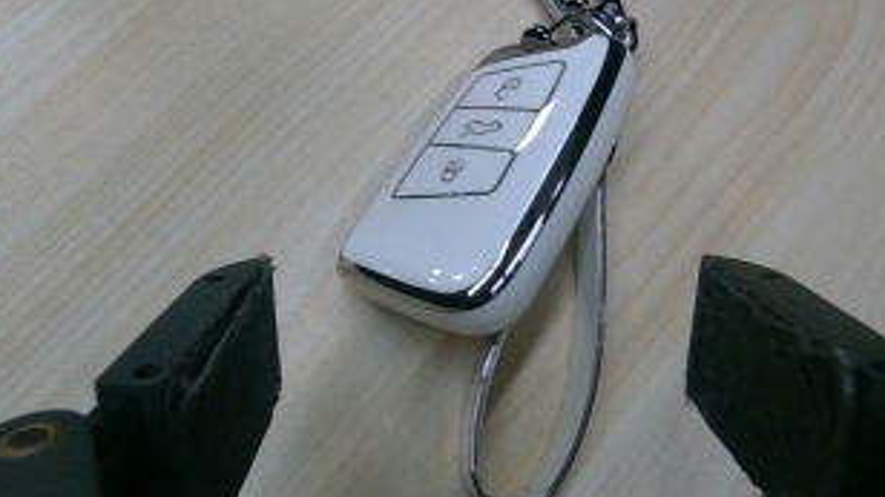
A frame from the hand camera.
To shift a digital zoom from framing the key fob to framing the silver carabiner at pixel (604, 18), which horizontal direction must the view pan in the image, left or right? right
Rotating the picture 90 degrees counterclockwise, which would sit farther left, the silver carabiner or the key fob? the silver carabiner
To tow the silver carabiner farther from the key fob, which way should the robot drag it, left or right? right
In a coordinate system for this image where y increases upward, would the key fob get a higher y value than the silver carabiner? no
